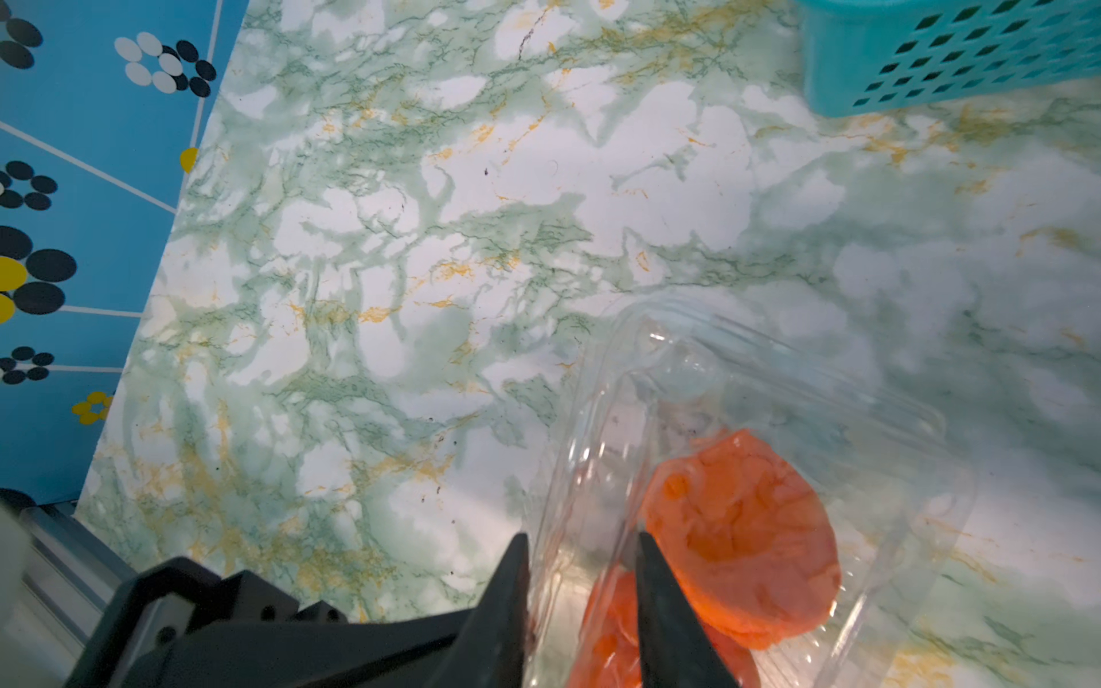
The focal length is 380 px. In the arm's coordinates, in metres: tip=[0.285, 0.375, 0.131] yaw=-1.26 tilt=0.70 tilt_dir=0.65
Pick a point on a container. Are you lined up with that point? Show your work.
Container: pixel (686, 378)
Spot straight below the gripper: (633, 479)
Gap right in the image ≈ 0.030 m
Gap up in the image ≈ 0.051 m
Image right, in the arm's axes = (cos(yaw), sin(yaw)) = (cos(-1.26), sin(-1.26)) = (0.306, -0.952)
Image up, in the arm's axes = (-sin(yaw), cos(yaw)) = (0.952, 0.306)
Move = gap right × image right + gap up × image up = 0.030 × (0.306, -0.952) + 0.051 × (0.952, 0.306) = (0.058, -0.013) m
Target = tip + move = (0.285, 0.375) + (0.058, -0.013) = (0.343, 0.362) m
Distance to move = √(0.058² + (-0.013)²) = 0.059 m
Lined up (within 0.02 m)? 0.059 ≥ 0.02, so no
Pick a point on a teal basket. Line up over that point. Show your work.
Teal basket: pixel (889, 53)
Spot straight below the gripper: (633, 479)
Gap right in the image ≈ 0.111 m
Gap up in the image ≈ 0.161 m
Image right, in the arm's axes = (cos(yaw), sin(yaw)) = (cos(-1.26), sin(-1.26)) = (0.306, -0.952)
Image up, in the arm's axes = (-sin(yaw), cos(yaw)) = (0.952, 0.306)
Move = gap right × image right + gap up × image up = 0.111 × (0.306, -0.952) + 0.161 × (0.952, 0.306) = (0.187, -0.056) m
Target = tip + move = (0.285, 0.375) + (0.187, -0.056) = (0.472, 0.319) m
Distance to move = √(0.187² + (-0.056)²) = 0.195 m
Lined up before moving (within 0.02 m)? 0.195 ≥ 0.02, so no
